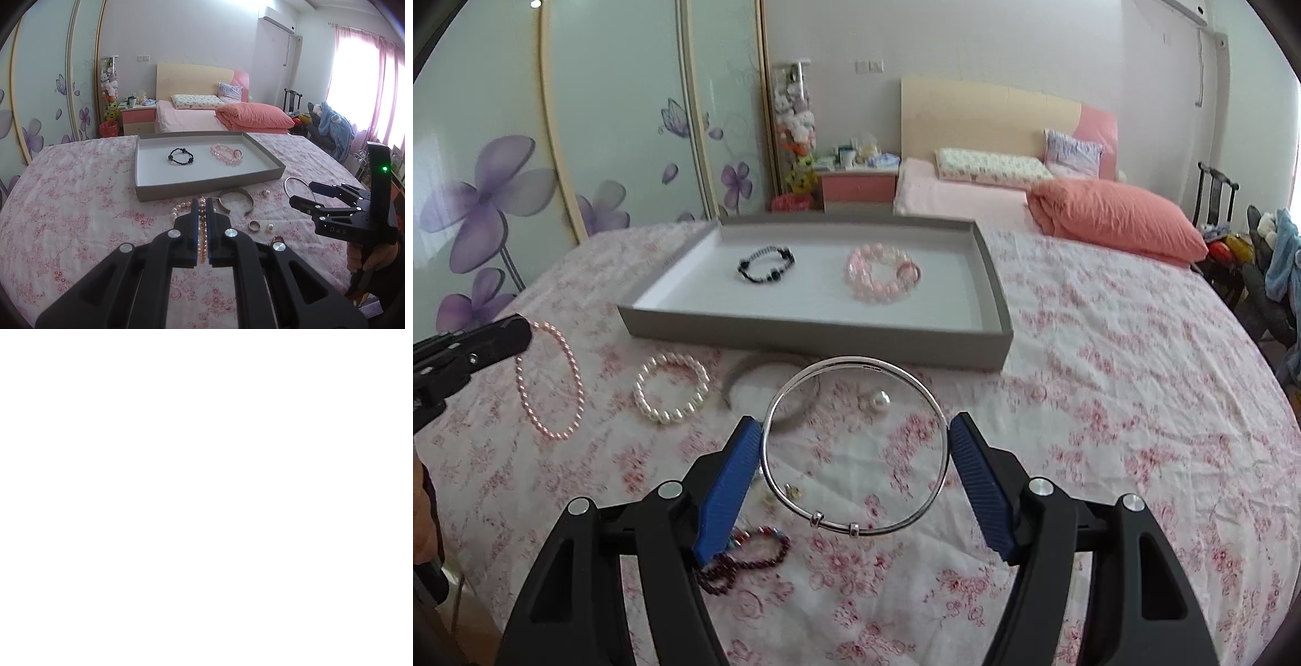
[request] In the actual world, the spot at <227, 140> is how far from the grey tray located at <202, 189>?
[reply] approx. 23.8 centimeters
[request] Do you think the grey tray located at <202, 189> or the spot at <234, 90> is closer to the camera?
[reply] the grey tray located at <202, 189>
[request] Next: the spot at <227, 140> or the silver cuff located at <237, 200>, which is closer to the camera?
[reply] the silver cuff located at <237, 200>
[request] Can you tell me which is farther away, the spot at <193, 245> or the spot at <220, 192>?
[reply] the spot at <220, 192>
[request] Distance between the silver cuff located at <237, 200> and the spot at <79, 200> please
[reply] approx. 29.5 centimeters
[request] What depth does the camera see the spot at <116, 199> at?
[reply] approx. 23.8 centimeters
[request] what is distance between the spot at <193, 245> and the spot at <116, 199>
[reply] approx. 22.5 centimeters
